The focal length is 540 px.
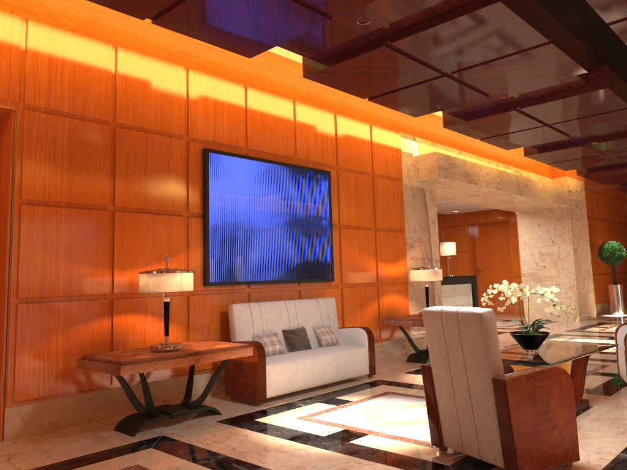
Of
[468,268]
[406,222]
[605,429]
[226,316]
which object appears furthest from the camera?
[468,268]

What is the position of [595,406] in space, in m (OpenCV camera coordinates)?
(2.44, 1.67, 4.70)

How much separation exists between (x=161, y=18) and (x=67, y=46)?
108 cm

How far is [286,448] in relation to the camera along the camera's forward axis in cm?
378

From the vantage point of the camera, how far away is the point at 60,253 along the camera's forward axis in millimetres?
4591

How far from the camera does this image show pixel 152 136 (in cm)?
536

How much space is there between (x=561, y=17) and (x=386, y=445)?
5.35 metres

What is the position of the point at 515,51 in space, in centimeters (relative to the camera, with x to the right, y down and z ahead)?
(194, -156, 521)

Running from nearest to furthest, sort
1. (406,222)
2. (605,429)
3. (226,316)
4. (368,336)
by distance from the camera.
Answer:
(605,429) → (226,316) → (368,336) → (406,222)

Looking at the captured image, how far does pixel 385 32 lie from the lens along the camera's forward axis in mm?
4933

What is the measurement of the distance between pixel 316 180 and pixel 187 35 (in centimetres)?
280

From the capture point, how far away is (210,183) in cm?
575

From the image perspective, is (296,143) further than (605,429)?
Yes

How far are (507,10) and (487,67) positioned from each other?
1.24m

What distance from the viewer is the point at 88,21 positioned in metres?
5.03

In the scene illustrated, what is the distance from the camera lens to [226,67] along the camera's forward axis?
6.19m

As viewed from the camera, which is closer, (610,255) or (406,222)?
(406,222)

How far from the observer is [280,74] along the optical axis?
6817 millimetres

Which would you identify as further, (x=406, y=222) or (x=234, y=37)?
(x=406, y=222)

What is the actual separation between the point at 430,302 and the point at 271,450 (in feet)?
18.2

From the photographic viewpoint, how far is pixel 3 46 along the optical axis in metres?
4.44

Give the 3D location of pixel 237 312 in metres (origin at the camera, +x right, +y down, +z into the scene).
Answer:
(-0.78, 1.02, 5.58)

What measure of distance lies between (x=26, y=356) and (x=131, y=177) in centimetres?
179
